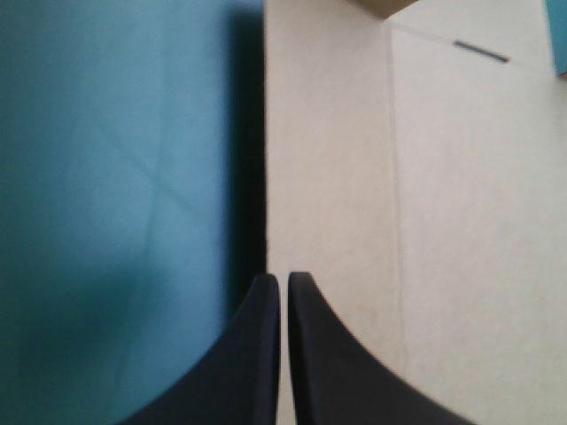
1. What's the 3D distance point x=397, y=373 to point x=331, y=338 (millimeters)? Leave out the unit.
192
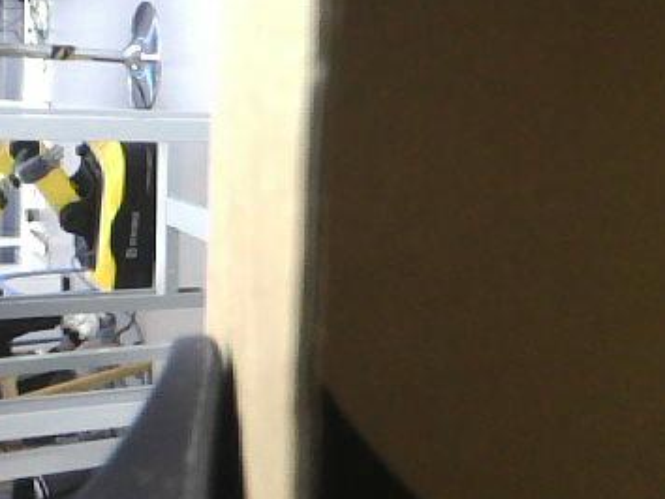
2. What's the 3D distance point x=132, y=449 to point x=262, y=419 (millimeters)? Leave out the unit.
13
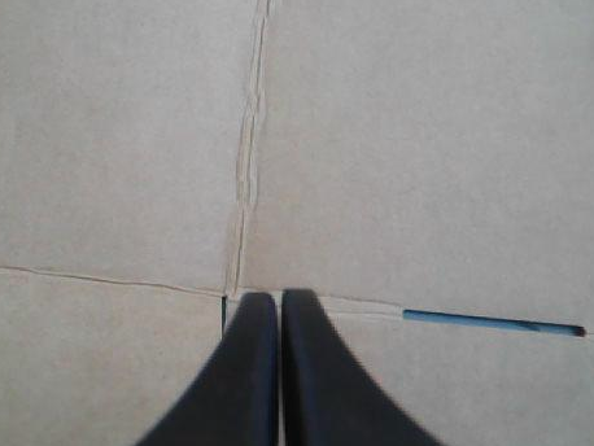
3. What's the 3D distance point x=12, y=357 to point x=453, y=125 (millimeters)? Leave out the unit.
176
